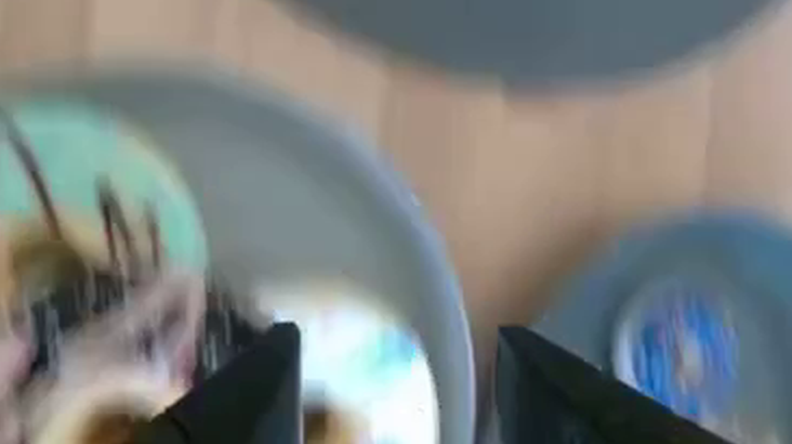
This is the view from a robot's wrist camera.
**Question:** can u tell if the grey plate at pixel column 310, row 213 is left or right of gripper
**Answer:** left

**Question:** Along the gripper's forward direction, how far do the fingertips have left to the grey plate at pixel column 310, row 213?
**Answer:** 4.4 inches

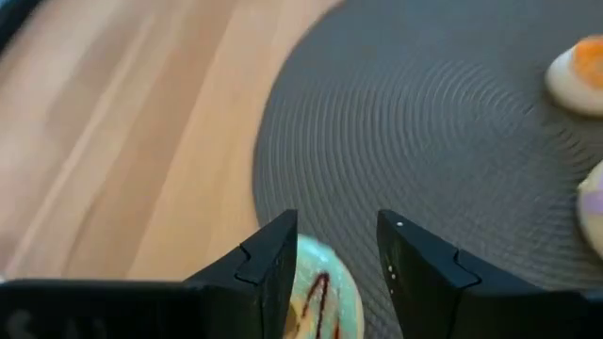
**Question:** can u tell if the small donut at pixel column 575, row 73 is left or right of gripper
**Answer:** right

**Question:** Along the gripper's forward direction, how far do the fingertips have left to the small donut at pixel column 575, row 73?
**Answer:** 3.8 inches

